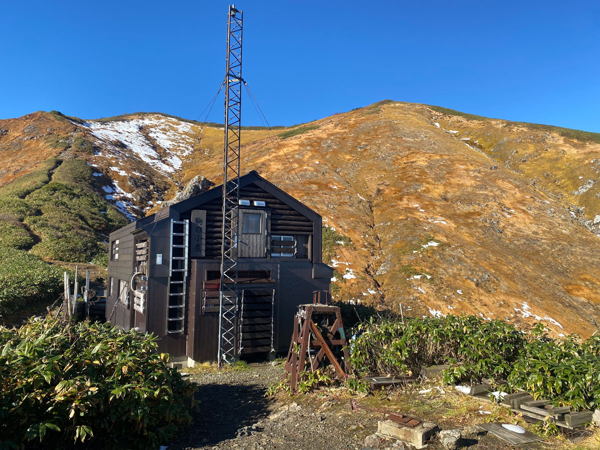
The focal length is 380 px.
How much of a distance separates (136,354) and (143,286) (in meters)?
8.59

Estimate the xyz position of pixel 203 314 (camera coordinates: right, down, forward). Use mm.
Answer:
(-4137, 3838, 16312)

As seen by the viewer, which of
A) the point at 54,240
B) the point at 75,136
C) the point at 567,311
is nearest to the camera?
the point at 567,311

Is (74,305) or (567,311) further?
(567,311)

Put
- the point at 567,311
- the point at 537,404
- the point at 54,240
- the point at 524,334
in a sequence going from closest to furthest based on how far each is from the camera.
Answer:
the point at 537,404 → the point at 524,334 → the point at 567,311 → the point at 54,240

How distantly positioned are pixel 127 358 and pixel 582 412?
29.8 feet

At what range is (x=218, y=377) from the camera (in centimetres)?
1430

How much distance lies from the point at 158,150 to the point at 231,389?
74.7m

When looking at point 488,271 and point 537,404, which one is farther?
point 488,271

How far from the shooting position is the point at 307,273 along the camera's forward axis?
18.7 meters

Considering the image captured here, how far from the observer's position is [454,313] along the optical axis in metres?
26.7

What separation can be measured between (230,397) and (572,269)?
3439 centimetres

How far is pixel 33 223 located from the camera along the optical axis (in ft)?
122

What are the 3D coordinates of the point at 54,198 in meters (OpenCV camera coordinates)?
(-27.94, -2.98, 43.38)

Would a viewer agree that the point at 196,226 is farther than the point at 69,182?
No

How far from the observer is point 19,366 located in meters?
6.60

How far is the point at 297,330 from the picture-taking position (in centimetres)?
1231

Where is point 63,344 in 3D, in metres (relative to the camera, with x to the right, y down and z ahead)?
(-4.80, 2.43, 7.75)

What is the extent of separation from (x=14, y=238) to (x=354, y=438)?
1426 inches

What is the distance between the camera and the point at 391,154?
185 feet

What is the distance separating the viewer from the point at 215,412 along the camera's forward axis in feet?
33.3

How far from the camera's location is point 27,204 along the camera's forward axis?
40469 millimetres

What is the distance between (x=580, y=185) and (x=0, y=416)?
61.5 metres
